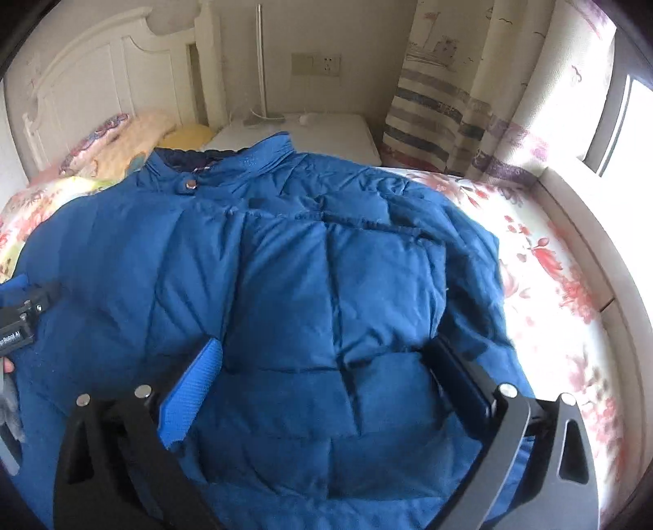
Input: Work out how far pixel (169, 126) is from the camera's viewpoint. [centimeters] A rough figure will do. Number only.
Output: 73
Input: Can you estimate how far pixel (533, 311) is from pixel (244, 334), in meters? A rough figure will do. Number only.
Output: 0.23
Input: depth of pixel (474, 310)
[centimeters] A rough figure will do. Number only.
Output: 12
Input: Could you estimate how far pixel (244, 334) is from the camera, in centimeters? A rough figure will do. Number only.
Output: 10
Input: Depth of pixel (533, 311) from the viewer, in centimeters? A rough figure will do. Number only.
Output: 16
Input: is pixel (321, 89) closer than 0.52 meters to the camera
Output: No
